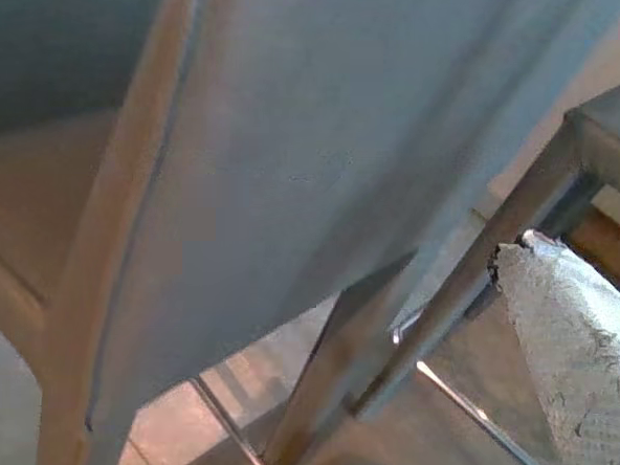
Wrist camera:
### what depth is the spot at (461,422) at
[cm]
Depth: 121.4 cm.

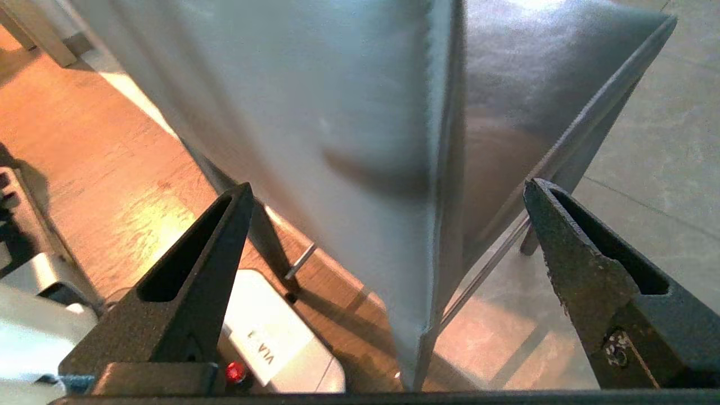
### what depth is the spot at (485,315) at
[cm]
Depth: 76.4 cm.

